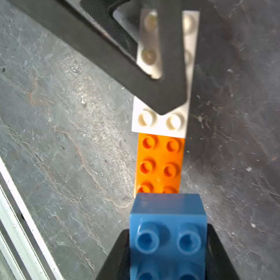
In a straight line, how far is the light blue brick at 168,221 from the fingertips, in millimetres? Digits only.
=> 27
